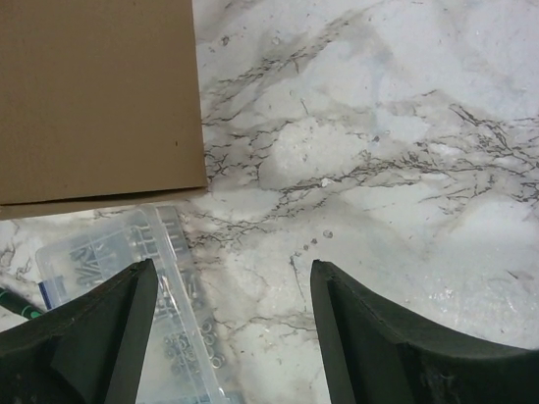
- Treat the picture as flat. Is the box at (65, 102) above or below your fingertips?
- Above
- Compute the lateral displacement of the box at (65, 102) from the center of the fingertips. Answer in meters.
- Left 0.083 m
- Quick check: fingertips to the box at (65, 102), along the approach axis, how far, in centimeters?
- About 8.5 cm
